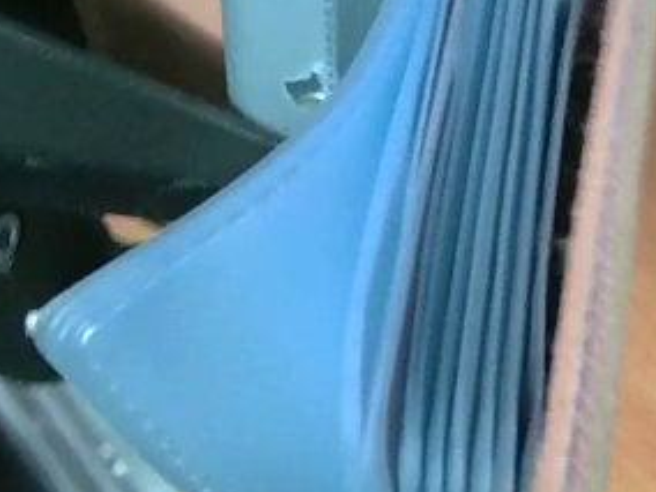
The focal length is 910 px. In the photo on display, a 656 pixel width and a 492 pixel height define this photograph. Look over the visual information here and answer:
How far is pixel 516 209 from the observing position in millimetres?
69

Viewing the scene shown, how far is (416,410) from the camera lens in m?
0.066

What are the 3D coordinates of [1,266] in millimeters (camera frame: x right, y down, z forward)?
(-43, 3, 128)

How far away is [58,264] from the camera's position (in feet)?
0.441

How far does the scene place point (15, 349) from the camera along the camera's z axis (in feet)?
0.476

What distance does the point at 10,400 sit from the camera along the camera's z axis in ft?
1.636

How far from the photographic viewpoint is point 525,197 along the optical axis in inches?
2.71

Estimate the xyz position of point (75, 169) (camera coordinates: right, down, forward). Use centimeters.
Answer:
(-2.8, -0.9, 10.9)

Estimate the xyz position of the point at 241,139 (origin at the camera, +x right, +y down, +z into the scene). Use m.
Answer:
(-0.010, -0.013, 0.113)

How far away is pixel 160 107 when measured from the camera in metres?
0.112

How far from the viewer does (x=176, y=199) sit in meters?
0.112

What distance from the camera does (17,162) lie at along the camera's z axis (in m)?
0.108
